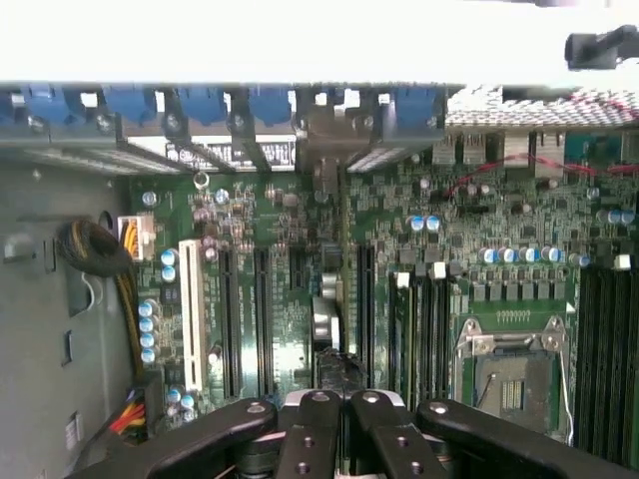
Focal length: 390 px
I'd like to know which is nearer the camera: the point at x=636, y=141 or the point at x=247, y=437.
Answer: The point at x=247, y=437.
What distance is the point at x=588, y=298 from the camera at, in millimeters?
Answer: 247 mm.
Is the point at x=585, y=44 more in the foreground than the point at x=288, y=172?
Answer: Yes.
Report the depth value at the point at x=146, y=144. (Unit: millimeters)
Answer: 135 mm.
